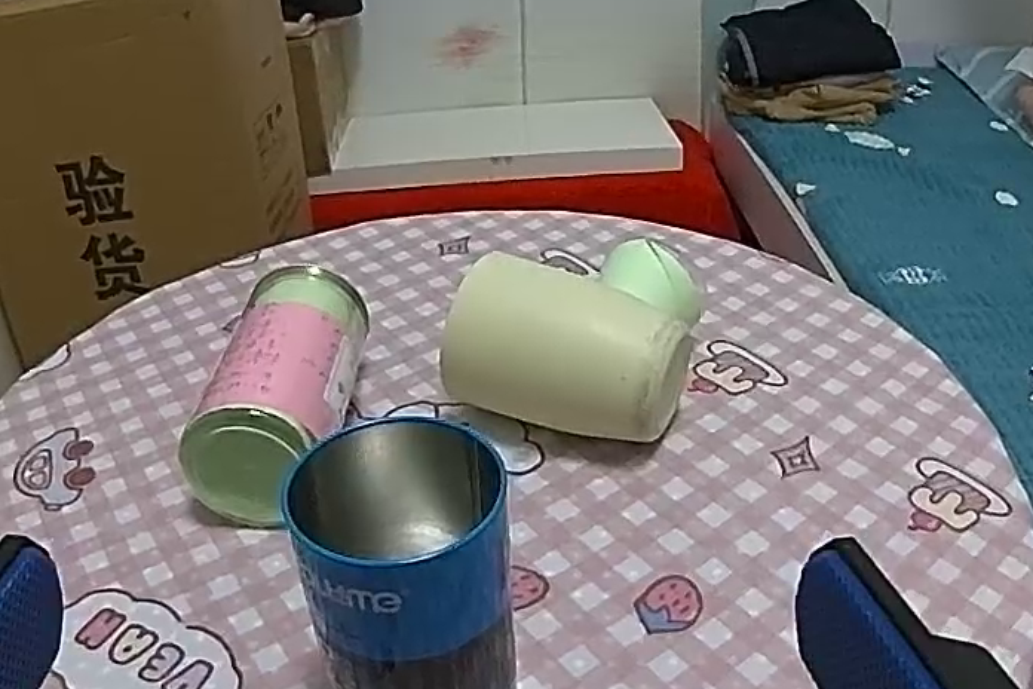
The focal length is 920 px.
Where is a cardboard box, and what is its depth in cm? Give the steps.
Pixel: (318, 45)
Edge pixels: (319, 23), (319, 175)
Span in the image = 175 - 23 = 152 px
Physical span ~ 27.2 cm
Depth = focal length * physical span / span in the image = 920 * 27.2 / 152 = 164.6 cm
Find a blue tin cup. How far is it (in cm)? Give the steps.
Pixel: (392, 507)
Edge pixels: (307, 602), (509, 592)
Span in the image = sqrt((509 - 307)**2 + (602 - 592)**2) = 202 px
Physical span ~ 5.8 cm
Depth = focal length * physical span / span in the image = 920 * 5.8 / 202 = 26.4 cm
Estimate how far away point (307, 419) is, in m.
0.388
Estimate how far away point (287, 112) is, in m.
1.397
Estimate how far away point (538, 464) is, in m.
0.427
